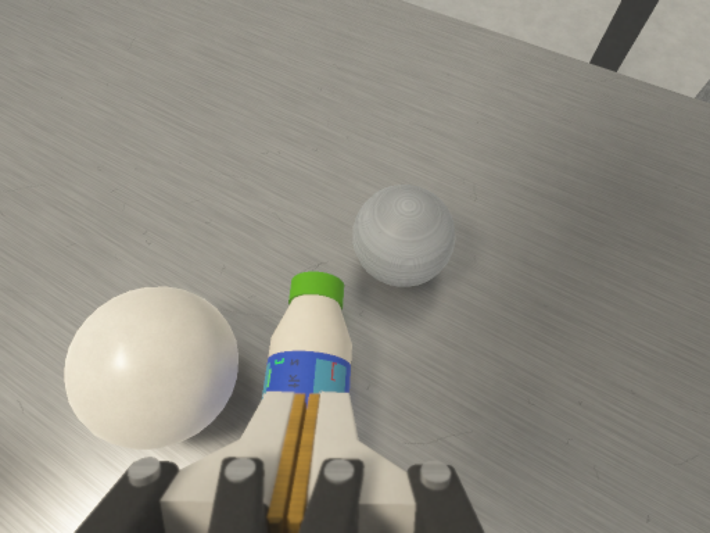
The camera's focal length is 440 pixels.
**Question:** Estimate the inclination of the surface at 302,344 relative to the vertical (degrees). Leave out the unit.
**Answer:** 85

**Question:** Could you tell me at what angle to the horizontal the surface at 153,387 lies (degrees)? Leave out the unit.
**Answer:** 37

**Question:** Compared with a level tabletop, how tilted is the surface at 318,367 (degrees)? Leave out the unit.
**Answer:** 18

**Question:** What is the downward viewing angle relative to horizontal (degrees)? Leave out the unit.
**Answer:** 61

